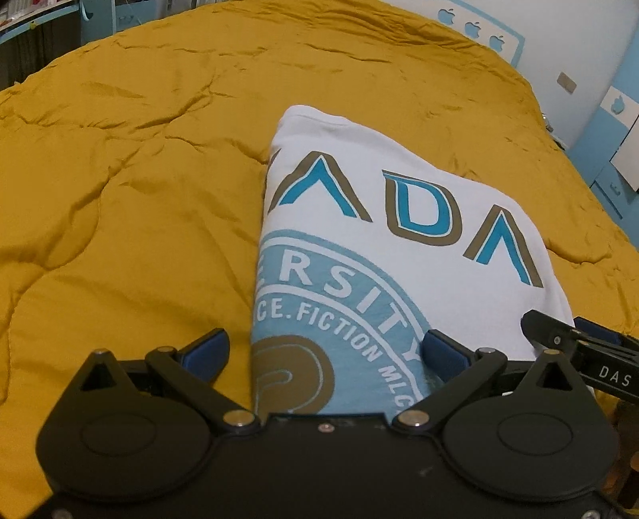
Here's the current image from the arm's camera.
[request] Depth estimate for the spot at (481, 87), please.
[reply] 93 centimeters
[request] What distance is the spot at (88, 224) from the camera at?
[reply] 15 centimeters
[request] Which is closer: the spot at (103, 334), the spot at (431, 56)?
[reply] The spot at (103, 334)
